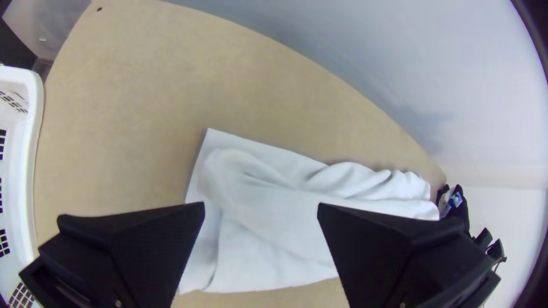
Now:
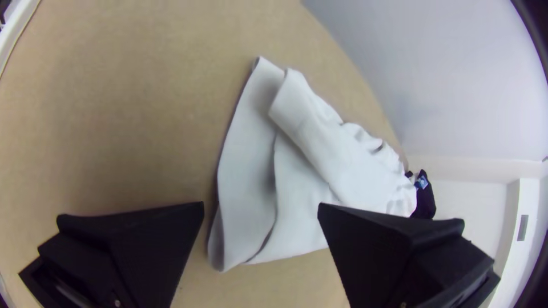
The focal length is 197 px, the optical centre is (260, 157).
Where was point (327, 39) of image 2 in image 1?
[310, 71]
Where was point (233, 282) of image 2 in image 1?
[202, 300]
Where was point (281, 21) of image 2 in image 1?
[242, 73]
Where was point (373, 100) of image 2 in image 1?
[385, 122]
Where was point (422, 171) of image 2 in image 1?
[458, 186]
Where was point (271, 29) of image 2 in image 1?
[228, 89]
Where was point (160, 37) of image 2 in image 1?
[126, 130]
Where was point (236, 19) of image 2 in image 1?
[188, 92]
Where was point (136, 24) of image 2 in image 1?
[108, 121]
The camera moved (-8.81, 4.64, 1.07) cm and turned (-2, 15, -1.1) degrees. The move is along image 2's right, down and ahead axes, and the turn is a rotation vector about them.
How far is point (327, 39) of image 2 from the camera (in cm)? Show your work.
Same point in image 1: (310, 71)
Lens distortion: too large to triangulate
Depth by eye ≈ 22.9 cm
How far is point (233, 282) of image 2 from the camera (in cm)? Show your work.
Same point in image 1: (202, 300)
Lens distortion: too large to triangulate
Depth by eye ≈ 14.3 cm
